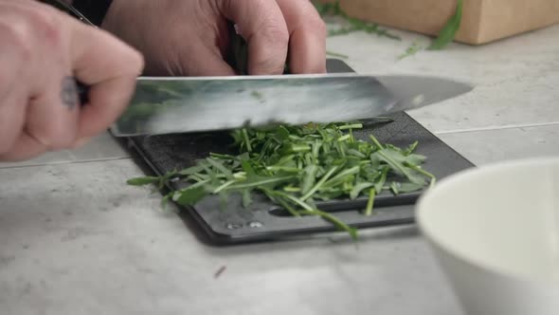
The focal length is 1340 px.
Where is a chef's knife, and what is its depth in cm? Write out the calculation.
Position in the image: (273, 101)
Opposite edges: (111, 127), (472, 87)
Size in the image = √((472 − 111)² + (127 − 87)²) = 363 px
True size ≈ 21.4 cm
Distance = focal length × true size ÷ size in the image = 1340 × 21.4 ÷ 363 = 79.0 cm
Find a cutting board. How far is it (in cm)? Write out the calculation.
Position in the image: (270, 213)
Opposite edges: (148, 170), (472, 164)
Size in the image = √((472 − 148)² + (170 − 164)²) = 324 px
True size ≈ 17.7 cm
Distance = focal length × true size ÷ size in the image = 1340 × 17.7 ÷ 324 = 73.2 cm
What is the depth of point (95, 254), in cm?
70.8
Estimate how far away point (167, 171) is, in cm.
78.8
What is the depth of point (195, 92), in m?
0.773
